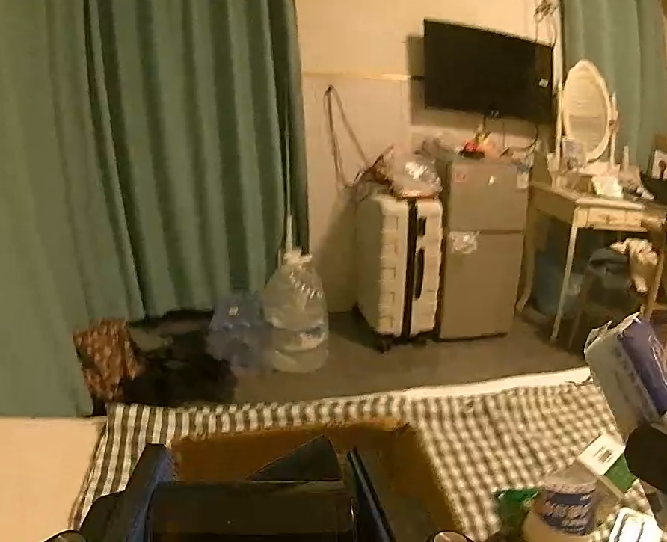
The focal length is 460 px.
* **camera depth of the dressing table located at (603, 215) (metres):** 1.86
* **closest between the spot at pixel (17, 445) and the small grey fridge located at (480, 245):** spot at pixel (17, 445)
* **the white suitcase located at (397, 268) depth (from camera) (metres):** 1.82
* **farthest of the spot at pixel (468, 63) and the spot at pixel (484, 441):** spot at pixel (468, 63)
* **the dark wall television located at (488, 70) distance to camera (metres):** 1.96
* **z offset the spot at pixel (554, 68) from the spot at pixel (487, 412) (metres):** 1.44
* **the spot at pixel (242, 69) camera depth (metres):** 1.88
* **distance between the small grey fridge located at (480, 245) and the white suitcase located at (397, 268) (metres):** 0.38
